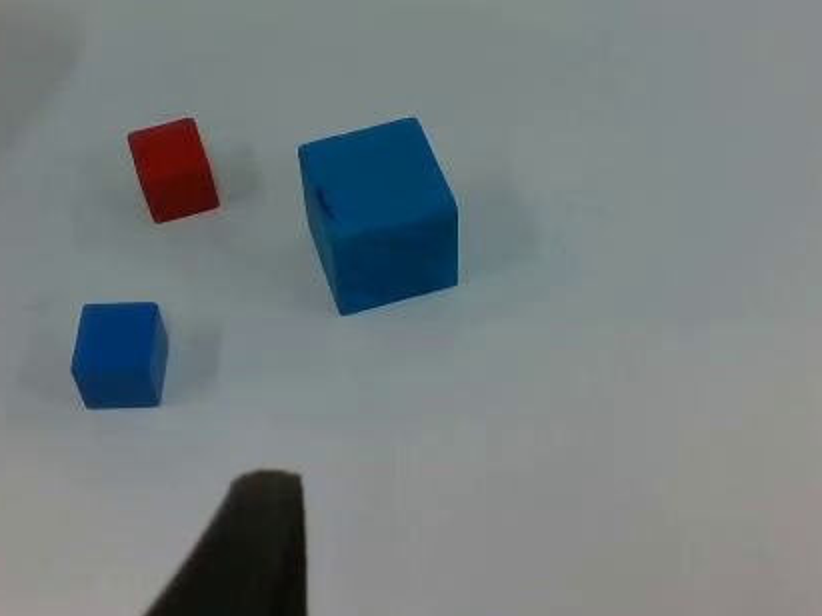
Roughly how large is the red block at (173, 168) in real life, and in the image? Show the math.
True span ~ 3.9 cm
Endpoints: (160, 124), (187, 214)
Apparent span = sqrt((187 - 160)**2 + (214 - 124)**2) = 94 px
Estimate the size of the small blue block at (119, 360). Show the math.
True span ~ 3.8 cm
Endpoints: (118, 305), (121, 407)
Apparent span = sqrt((121 - 118)**2 + (407 - 305)**2) = 102 px
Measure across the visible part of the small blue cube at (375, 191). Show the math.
True span ~ 6.7 cm
Endpoints: (359, 131), (405, 299)
Apparent span = sqrt((405 - 359)**2 + (299 - 131)**2) = 174 px
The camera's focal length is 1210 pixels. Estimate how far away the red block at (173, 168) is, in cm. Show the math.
Depth = focal length * true span / apparent span = 1210 * 3.9 / 94 = 50.2 cm
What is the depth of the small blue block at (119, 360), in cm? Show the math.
Depth = focal length * true span / apparent span = 1210 * 3.8 / 102 = 45.1 cm
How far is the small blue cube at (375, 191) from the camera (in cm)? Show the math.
Depth = focal length * true span / apparent span = 1210 * 6.7 / 174 = 46.6 cm
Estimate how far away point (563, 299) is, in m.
0.471
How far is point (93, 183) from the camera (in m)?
0.528
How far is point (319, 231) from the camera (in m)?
0.469
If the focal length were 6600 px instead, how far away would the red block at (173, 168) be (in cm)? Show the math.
Depth = focal length * true span / apparent span = 6600 * 3.9 / 94 = 273.8 cm
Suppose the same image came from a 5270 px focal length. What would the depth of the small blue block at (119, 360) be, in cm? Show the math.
Depth = focal length * true span / apparent span = 5270 * 3.8 / 102 = 196.3 cm
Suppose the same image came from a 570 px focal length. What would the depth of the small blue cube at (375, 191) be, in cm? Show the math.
Depth = focal length * true span / apparent span = 570 * 6.7 / 174 = 21.9 cm
